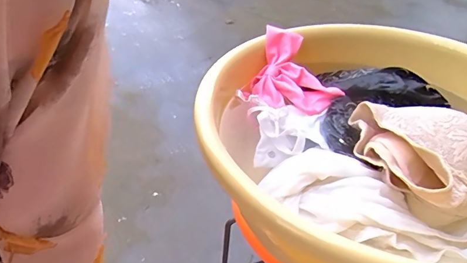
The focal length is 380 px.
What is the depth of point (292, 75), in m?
0.421
